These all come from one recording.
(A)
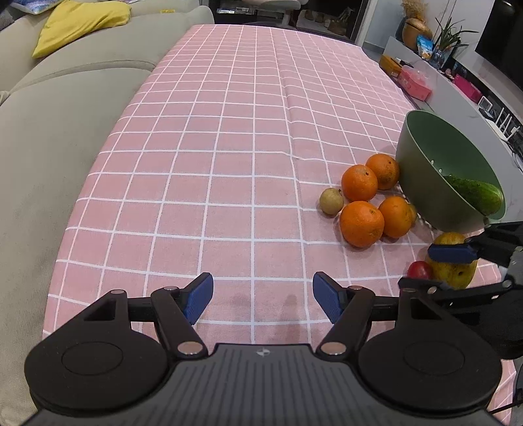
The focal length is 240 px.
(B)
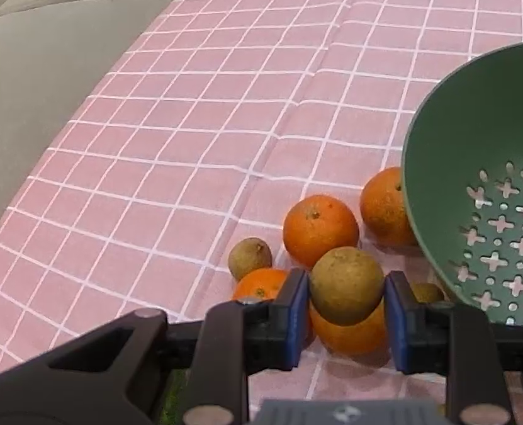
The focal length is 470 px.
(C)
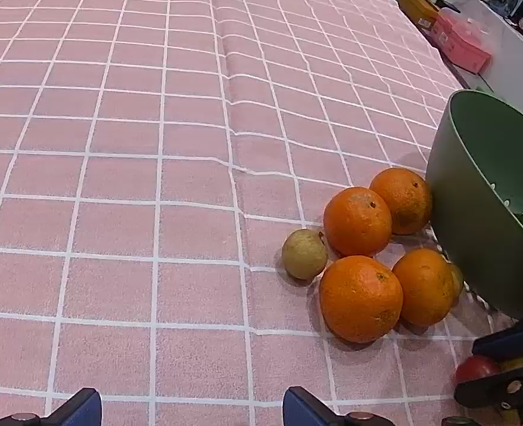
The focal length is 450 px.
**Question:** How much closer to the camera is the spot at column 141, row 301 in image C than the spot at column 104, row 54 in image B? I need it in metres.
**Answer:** 0.364m

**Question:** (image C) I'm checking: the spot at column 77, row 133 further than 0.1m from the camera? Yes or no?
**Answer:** yes

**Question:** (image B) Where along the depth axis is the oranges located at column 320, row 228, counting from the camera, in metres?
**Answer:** 0.254m

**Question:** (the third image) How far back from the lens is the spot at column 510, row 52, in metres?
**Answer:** 1.700m

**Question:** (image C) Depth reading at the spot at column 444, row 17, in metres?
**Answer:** 1.865m

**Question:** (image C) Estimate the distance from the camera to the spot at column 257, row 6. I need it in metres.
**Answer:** 0.506m

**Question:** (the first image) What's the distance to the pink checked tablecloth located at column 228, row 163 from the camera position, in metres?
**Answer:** 0.274m

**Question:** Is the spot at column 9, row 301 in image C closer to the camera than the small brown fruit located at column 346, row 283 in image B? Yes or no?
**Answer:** no

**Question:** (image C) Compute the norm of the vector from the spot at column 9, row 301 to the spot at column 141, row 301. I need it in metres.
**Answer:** 0.067m

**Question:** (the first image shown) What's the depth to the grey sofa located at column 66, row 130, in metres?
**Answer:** 0.289m

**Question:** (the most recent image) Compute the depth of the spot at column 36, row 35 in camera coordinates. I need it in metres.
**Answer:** 0.349m

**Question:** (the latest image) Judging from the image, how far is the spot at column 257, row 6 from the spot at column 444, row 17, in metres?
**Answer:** 1.766m

